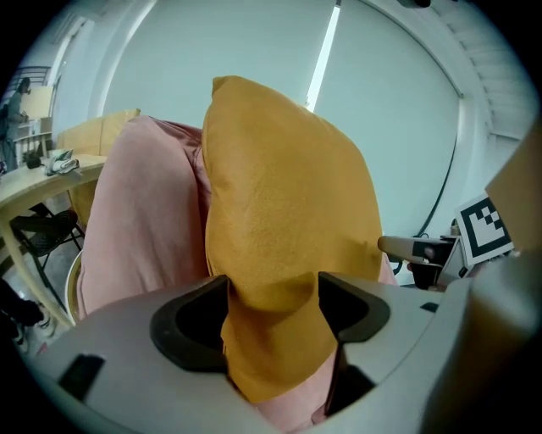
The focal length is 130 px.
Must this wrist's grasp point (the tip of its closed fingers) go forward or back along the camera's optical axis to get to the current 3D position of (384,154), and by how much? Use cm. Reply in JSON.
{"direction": "forward", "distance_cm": 53.3}

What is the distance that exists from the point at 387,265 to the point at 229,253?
0.472 m

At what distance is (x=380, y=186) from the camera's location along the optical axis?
0.740m

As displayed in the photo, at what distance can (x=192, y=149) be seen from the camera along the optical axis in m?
0.192

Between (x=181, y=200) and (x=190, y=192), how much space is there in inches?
0.77

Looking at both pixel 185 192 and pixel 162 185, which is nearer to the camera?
pixel 162 185

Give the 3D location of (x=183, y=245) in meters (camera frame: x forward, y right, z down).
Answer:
(0.134, -0.107, 0.037)

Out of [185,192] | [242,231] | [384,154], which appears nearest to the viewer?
[242,231]

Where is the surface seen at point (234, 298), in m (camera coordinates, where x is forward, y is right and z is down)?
(0.098, -0.034, 0.074)

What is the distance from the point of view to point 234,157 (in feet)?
0.309

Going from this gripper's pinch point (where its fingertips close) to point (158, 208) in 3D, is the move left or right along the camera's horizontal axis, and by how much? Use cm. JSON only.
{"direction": "left", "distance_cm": 13.4}

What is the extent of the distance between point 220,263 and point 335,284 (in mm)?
92

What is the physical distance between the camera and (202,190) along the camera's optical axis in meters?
0.190

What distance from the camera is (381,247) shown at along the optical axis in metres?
0.156

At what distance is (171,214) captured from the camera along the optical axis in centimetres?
12.7

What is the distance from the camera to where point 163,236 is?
11.2cm

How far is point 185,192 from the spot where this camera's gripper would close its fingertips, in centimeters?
15.4

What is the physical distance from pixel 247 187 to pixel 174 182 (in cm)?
11.5

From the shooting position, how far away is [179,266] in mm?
121

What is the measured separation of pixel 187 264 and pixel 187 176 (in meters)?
0.118

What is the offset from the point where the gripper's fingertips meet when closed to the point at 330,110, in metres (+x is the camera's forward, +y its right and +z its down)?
(0.437, 0.309, -0.623)

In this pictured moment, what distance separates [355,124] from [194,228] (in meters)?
0.902

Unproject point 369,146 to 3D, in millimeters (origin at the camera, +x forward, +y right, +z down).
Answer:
(626, 603, -428)

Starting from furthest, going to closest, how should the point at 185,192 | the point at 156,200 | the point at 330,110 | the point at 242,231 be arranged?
the point at 330,110 > the point at 185,192 > the point at 156,200 > the point at 242,231

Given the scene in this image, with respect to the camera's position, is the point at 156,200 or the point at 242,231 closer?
the point at 242,231

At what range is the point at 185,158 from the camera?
16.3 cm
